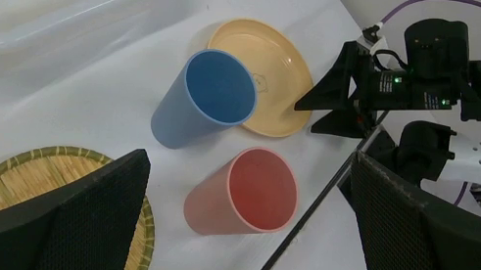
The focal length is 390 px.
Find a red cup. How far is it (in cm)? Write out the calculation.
Position in the image: (248, 197)
Edge pixels: (190, 193), (297, 189)
Size in pixels = √((297 - 190)² + (193 - 189)²) = 107 px
Actual size ≈ 12.3 cm
Depth = focal length · actual size / size in pixels = 390 · 12.3 / 107 = 44.8 cm
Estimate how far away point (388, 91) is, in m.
0.52
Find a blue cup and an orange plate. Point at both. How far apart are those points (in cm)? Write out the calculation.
Blue cup: at (211, 97), depth ≈ 46.2 cm
Orange plate: at (269, 56), depth ≈ 64.4 cm
Gap across the image ≈ 10.6 cm
Depth gap = 64.4 - 46.2 = 18.2 cm
Distance = √(gap across the image² + depth gap²) = √(10.6² + 18.2²) = 21.1 cm
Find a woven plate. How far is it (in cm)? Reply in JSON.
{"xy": [41, 170], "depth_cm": 37.5}
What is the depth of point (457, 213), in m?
0.09
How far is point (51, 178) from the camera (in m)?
0.38
